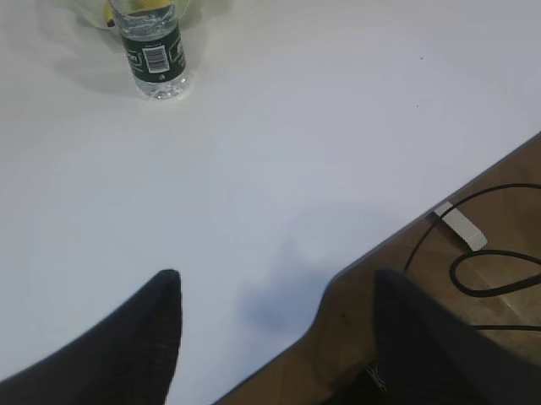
Q: Tell me the sideways offset of the bottle relative to the end effector. (in millimeters) Reply in plain English.
A: About 119 mm to the left.
Q: Suppose you drive the end effector forward by 730 mm. Would you still come up short of the bottle?
A: Nope
Q: Determine, in the wrist camera frame, whether the TCP must shift up or down to point straight at the bottle. Reply in plain English.
A: Up, in the camera frame.
